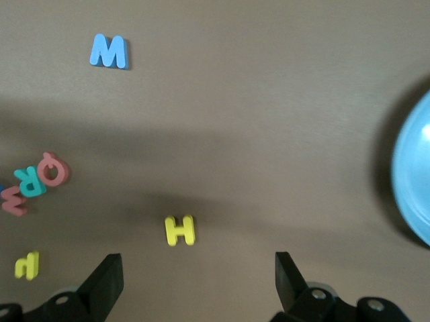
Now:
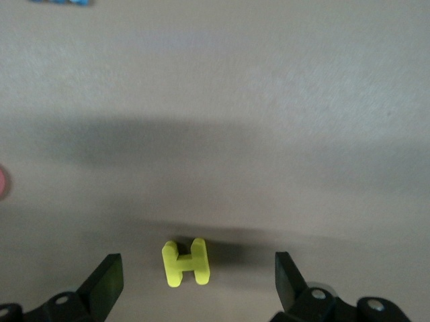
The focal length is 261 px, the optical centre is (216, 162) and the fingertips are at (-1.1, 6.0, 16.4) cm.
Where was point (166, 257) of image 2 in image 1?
[167, 225]
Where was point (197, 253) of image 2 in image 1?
[187, 225]
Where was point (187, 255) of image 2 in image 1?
[180, 225]
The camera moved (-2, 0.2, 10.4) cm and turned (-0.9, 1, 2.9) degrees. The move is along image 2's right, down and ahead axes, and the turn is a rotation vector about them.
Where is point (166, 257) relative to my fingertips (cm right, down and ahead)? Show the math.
Same point in image 1: (167, 225)
Lens distortion: small
Corrected for the turn = (167, 225) rotated by (0.9, -1, -2.9) degrees = (166, 223)
Disparity in y = 223 - 257 = -34 px
Pixels from centre = 223 - 162 = 61 px
Depth = (focal length × move down - pixels from centre × move ahead) / disparity = (261 × 0.2 - 61 × 10.4) / (-34) = (52.2 - 634.4) / (-34) = -582.2 / (-34) = 17.1 cm
Right of the camera = (x - centre x) × depth / focal length = (166 - 216) × 17.1 / 261 = -3.3 cm
Down from the camera = (y - centre y) × depth / focal length = (257 - 162) × 17.1 / 261 = 6.2 cm
From the fingertips = (right, down, depth) - fingertips = (-3.3, 6.2, 17.1) - (-1.1, 6.0, 16.4) = (-2.2, 0.2, 0.7) cm
Between the fingers? maybe
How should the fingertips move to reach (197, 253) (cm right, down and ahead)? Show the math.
Same point in image 1: (187, 225)
Lens distortion: small
Corrected for the turn = (187, 225) rotated by (0.9, -1, -2.9) degrees = (186, 222)
Disparity in y = 222 - 253 = -31 px
Pixels from centre = 222 - 162 = 60 px
Depth = (focal length × move down - pixels from centre × move ahead) / disparity = (261 × 0.2 - 60 × 10.4) / (-31) = (52.2 - 624) / (-31) = -571.8 / (-31) = 18.4 cm
Right of the camera ≈ -1.3 cm
Down from the camera ≈ 6.6 cm
From the fingertips = (right, down, depth) - fingertips = (-1.3, 6.6, 18.4) - (-1.1, 6.0, 16.4) = (-0.2, 0.6, 2.0) cm
Between the fingers? no
